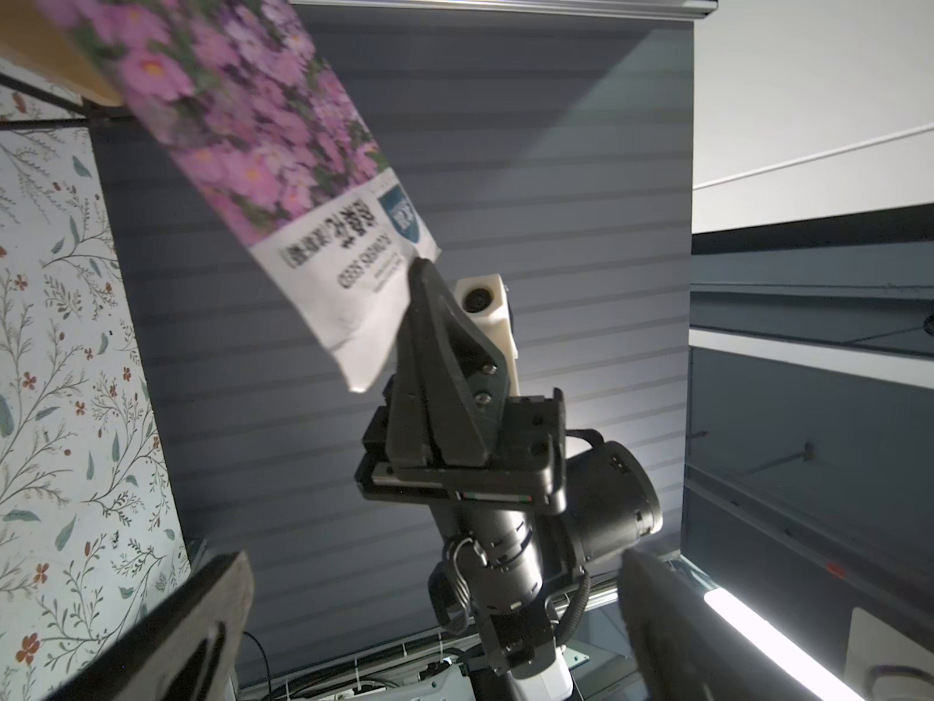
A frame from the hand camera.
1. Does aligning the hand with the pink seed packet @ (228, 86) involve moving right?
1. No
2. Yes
1.
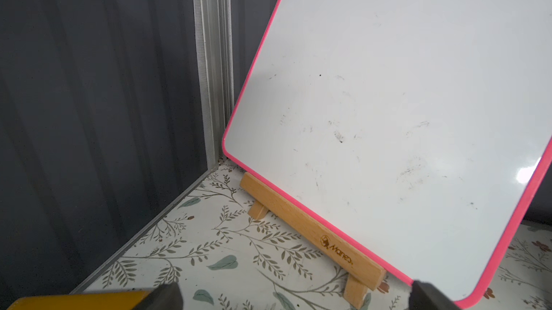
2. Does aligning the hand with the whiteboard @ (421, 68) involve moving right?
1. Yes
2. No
1.
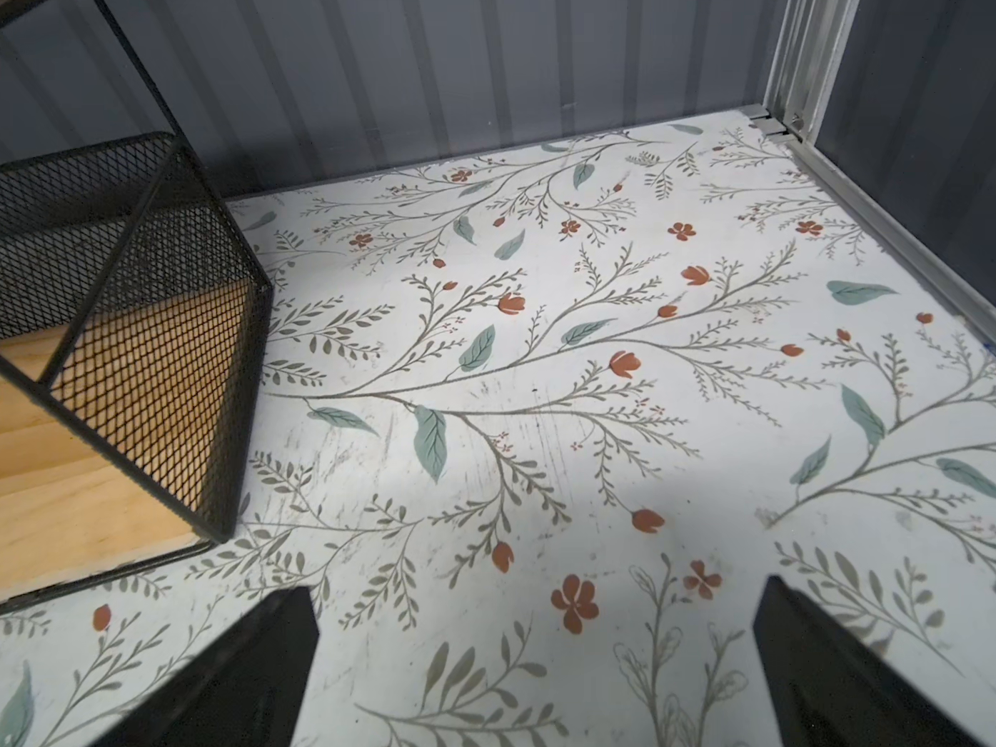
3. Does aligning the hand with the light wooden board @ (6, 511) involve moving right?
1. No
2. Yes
1.
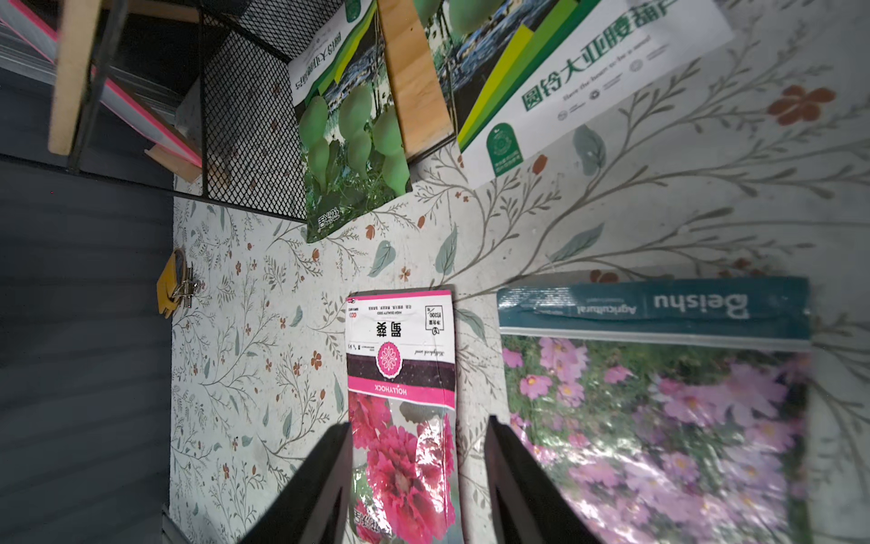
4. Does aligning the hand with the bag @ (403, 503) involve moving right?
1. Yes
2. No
2.
